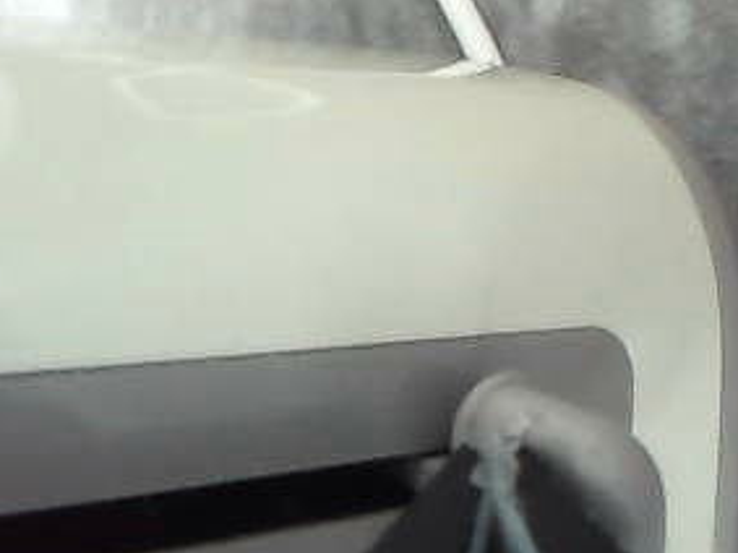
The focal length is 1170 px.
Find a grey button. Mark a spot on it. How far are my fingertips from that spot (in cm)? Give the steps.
Where the fingertips would meet: at (517, 468), depth ≈ 13.4 cm
Grey button: at (582, 434), depth ≈ 14.4 cm
Forward = object depth - fingertip depth = 14.4 - 13.4 = 1.0 cm
Right of the fingertips ≈ 0.8 cm
Down from the fingertips ≈ -0.2 cm
Total distance = √(forward² + right² + down²) = √(1.0² + 0.8² + (-0.2)²) = 1.3 cm
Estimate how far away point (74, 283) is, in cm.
12.6
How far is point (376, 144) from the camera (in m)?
0.158
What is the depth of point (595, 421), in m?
0.148
